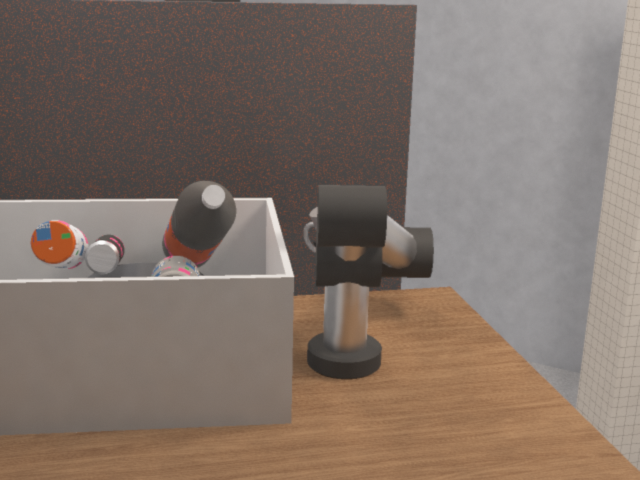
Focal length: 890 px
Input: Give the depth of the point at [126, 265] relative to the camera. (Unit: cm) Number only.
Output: 152
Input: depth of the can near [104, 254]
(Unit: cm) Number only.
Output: 140
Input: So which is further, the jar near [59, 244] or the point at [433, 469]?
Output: jar near [59, 244]
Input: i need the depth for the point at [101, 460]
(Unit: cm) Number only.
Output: 115
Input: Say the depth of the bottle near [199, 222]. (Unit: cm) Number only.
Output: 126
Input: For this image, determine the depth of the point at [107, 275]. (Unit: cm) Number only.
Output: 150
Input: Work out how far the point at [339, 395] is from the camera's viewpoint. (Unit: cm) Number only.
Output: 133
